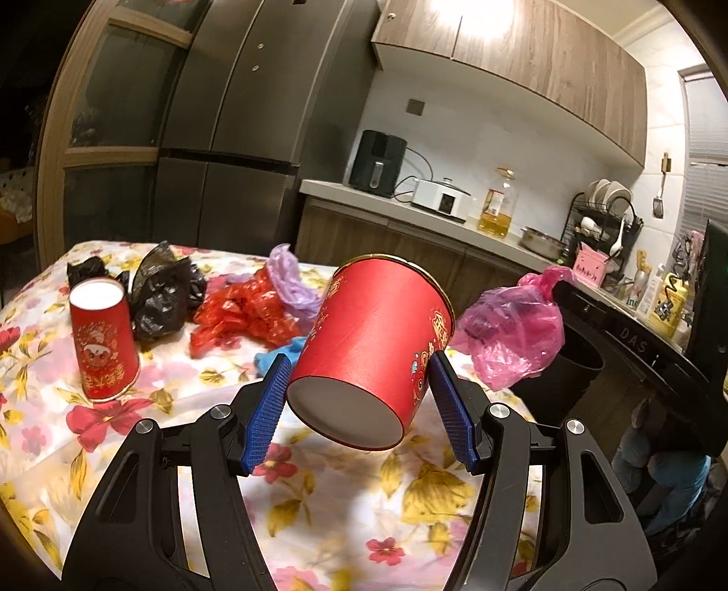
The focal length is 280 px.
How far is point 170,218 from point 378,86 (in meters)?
1.291

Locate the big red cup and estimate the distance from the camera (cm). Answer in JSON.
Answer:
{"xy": [378, 350], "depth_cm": 10.2}

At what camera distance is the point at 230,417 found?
0.069 metres

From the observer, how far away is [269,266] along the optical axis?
0.296 m

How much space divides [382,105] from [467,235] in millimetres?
958

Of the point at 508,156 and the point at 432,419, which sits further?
the point at 508,156

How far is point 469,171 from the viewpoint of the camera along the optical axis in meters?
1.338

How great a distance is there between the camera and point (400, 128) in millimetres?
1328

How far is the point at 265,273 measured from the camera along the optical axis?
12.00 inches

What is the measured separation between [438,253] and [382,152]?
1.898ft

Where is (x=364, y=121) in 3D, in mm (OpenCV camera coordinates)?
(22, -941, 1345)

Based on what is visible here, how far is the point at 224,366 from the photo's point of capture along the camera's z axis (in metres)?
0.247

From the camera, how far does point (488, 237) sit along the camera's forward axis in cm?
89.4

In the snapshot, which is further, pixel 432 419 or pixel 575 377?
pixel 575 377

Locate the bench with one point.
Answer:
(41, 437)

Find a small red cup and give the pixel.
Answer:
[103, 339]

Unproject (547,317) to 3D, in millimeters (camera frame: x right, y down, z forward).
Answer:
(134, 20, 165)

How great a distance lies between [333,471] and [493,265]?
94.1 cm

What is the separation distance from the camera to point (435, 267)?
3.235 feet

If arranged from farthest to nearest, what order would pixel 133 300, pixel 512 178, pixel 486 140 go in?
1. pixel 486 140
2. pixel 512 178
3. pixel 133 300
